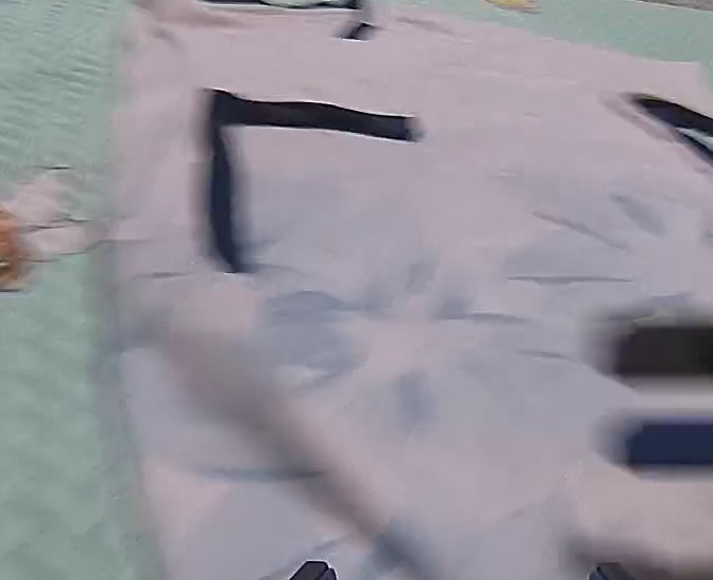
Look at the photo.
foreground pick, the spot at pixel (231, 291) vs the spot at pixel (492, 16) ... spot at pixel (231, 291)
foreground pick, the spot at pixel (297, 520) vs the spot at pixel (550, 447) ... spot at pixel (297, 520)
foreground pick, the spot at pixel (330, 314) vs the spot at pixel (304, 482) ... spot at pixel (304, 482)
the spot at pixel (536, 30) camera depth (cm) ... 77.8
est. distance the spot at pixel (330, 314) to the spot at pixel (550, 447) (cm) ... 10.8
